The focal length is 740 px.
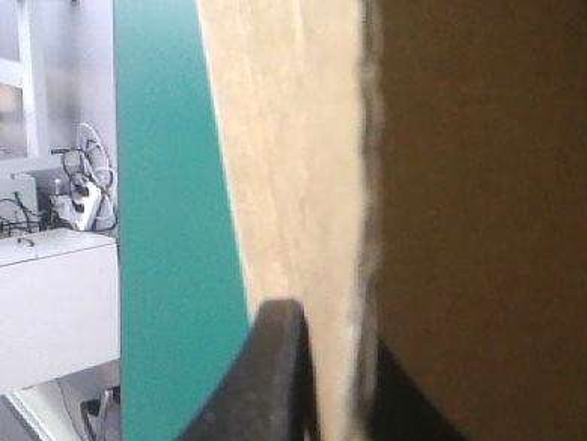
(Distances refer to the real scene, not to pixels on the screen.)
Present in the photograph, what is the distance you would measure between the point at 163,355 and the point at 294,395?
0.47 m

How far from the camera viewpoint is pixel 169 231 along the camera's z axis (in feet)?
1.69

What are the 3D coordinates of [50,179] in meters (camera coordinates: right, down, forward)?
(-0.996, -0.170, 3.081)

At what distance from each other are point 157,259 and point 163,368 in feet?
0.26

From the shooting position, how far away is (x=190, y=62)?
46.2 cm

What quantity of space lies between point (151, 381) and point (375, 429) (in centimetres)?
50.8

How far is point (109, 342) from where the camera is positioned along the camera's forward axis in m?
2.77

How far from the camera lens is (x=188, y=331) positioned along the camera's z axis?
512mm

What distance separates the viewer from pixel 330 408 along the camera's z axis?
9.5cm

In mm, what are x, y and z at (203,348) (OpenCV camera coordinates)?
(-59, 84, 501)

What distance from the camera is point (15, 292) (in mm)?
2484

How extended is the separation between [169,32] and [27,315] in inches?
88.06

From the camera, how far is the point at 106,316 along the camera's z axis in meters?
2.74

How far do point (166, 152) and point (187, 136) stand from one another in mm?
32

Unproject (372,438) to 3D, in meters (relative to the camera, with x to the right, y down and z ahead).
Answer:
(0.008, 0.022, 0.079)

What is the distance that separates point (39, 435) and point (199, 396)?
3.15 m

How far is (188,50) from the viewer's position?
1.510ft

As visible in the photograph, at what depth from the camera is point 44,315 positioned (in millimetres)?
2563
